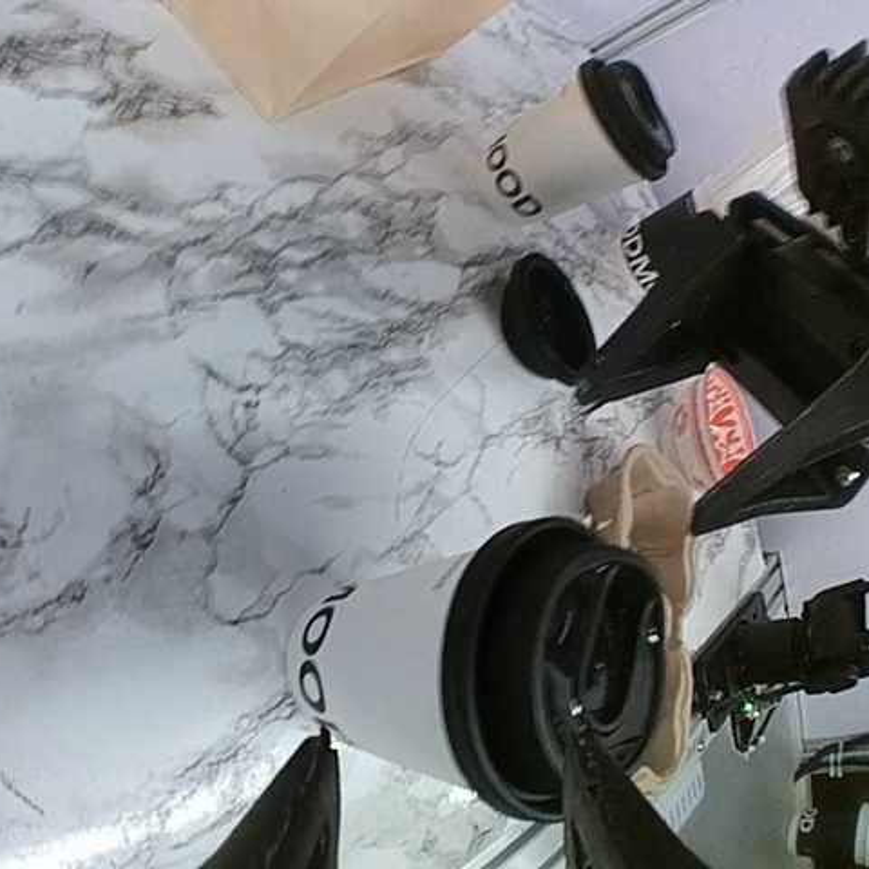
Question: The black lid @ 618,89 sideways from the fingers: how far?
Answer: Right: 9.9 cm.

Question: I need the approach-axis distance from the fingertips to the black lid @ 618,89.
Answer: About 30.6 cm.

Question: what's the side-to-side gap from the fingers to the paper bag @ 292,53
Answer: Left: 7.5 cm.

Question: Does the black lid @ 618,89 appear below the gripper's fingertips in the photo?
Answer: No.

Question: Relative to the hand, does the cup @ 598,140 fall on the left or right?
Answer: Right.

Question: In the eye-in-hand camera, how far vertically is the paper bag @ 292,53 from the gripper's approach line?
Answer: Up: 15.6 cm.

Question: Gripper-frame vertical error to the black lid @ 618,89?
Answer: Up: 15.0 cm.

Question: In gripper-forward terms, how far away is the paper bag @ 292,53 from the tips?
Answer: About 23.6 cm.

